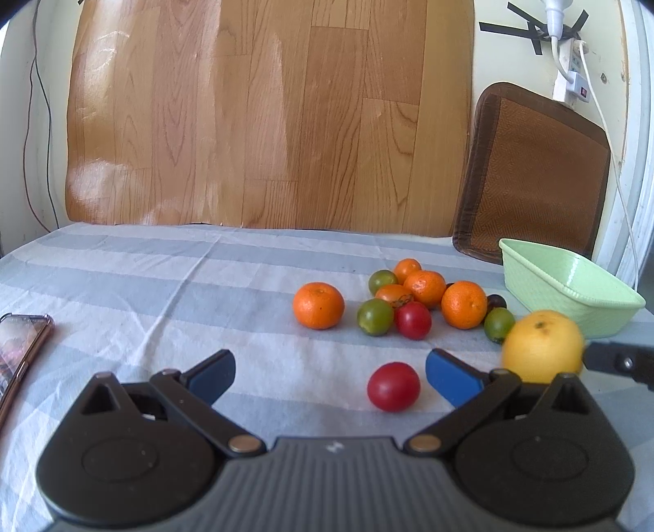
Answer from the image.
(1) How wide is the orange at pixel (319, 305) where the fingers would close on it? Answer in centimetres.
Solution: Looks like 3.9 centimetres.
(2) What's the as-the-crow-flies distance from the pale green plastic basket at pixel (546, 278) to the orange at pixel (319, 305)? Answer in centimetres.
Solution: Estimated: 21.5 centimetres.
